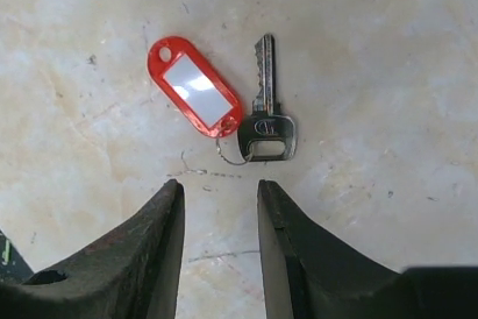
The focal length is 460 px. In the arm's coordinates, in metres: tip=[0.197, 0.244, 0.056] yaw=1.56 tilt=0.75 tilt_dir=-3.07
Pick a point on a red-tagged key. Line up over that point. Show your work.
Red-tagged key: at (182, 72)
Going straight down, the gripper lands at: (233, 159)
Error right in the image: about -0.021 m
Error up in the image: about 0.036 m
Image right, in the arm's axes = (cos(yaw), sin(yaw)) = (cos(1.56), sin(1.56)) = (0.011, 1.000)
Image up, in the arm's axes = (-sin(yaw), cos(yaw)) = (-1.000, 0.011)
Move = error right * image right + error up * image up = -0.021 * (0.011, 1.000) + 0.036 * (-1.000, 0.011) = (-0.036, -0.021) m
New position = tip + move = (0.197, 0.244) + (-0.036, -0.021) = (0.161, 0.223) m
Distance to move = sqrt((-0.036)^2 + (-0.021)^2) = 0.042 m
Already lined up (within 0.02 m)? 0.042 >= 0.02, so no
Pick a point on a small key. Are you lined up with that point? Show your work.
Small key: at (266, 125)
Going straight down, the gripper lands at: (233, 159)
Error right in the image: about 0.014 m
Error up in the image: about 0.015 m
Image right, in the arm's axes = (cos(yaw), sin(yaw)) = (cos(1.56), sin(1.56)) = (0.011, 1.000)
Image up, in the arm's axes = (-sin(yaw), cos(yaw)) = (-1.000, 0.011)
Move = error right * image right + error up * image up = 0.014 * (0.011, 1.000) + 0.015 * (-1.000, 0.011) = (-0.015, 0.014) m
New position = tip + move = (0.197, 0.244) + (-0.015, 0.014) = (0.182, 0.258) m
Distance to move = sqrt((-0.015)^2 + 0.014^2) = 0.021 m
Lined up (within 0.02 m)? 0.021 >= 0.02, so no
